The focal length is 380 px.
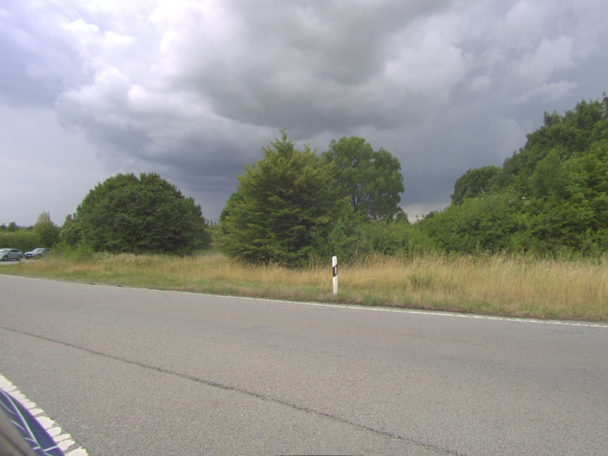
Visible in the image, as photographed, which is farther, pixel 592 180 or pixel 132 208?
pixel 132 208

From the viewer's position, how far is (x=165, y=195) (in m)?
34.0

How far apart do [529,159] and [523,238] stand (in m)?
9.43

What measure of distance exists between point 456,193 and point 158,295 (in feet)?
128

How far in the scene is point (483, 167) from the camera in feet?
135

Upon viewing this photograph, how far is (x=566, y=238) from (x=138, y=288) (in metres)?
18.7

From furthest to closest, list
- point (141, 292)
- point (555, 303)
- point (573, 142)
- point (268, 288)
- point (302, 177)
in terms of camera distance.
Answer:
1. point (573, 142)
2. point (302, 177)
3. point (141, 292)
4. point (268, 288)
5. point (555, 303)

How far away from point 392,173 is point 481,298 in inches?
607

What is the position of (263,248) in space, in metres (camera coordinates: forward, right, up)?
(17.76, -1.88, -0.93)

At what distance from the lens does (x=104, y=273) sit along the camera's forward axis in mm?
18439

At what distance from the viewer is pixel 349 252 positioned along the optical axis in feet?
54.3

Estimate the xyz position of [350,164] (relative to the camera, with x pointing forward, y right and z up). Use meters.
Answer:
(24.66, 3.03, 4.04)

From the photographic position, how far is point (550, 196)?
759 inches

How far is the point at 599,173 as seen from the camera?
18780mm

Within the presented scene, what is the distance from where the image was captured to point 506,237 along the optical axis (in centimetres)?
1856

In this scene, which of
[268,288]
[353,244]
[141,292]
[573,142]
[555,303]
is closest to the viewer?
[555,303]

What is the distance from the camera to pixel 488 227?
18.2 m

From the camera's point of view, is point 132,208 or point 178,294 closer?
point 178,294

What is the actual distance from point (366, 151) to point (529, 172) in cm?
1089

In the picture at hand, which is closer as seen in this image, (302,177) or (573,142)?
(302,177)

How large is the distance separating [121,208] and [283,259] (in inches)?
772

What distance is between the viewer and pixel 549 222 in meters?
18.3

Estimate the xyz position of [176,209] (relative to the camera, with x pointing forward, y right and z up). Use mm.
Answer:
(33138, -10984, 1524)
